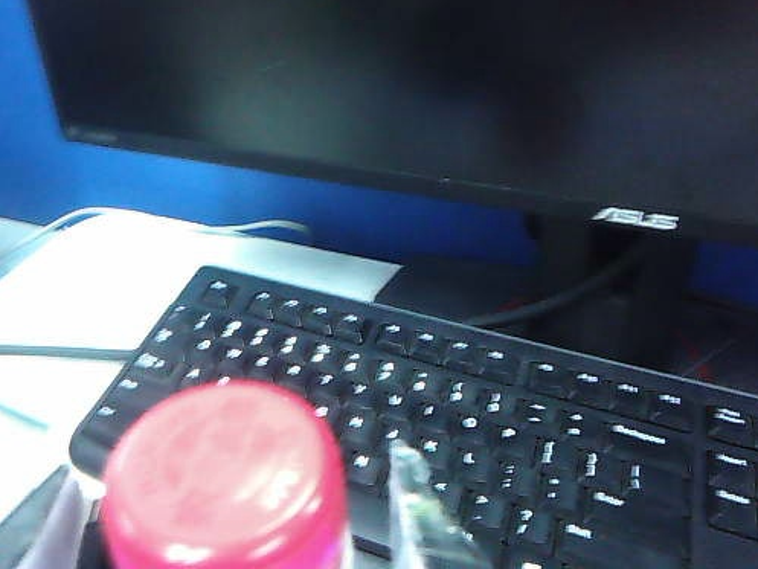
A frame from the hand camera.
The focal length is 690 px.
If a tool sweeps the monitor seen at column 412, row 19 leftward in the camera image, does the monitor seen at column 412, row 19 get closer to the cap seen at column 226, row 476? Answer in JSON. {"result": "yes"}
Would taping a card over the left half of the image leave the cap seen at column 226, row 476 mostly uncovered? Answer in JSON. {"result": "no"}
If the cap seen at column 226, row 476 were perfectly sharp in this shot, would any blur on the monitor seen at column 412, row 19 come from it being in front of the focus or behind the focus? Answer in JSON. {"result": "behind the focus"}
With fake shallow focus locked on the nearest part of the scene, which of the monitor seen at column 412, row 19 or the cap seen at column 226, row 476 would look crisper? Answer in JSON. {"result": "the cap"}
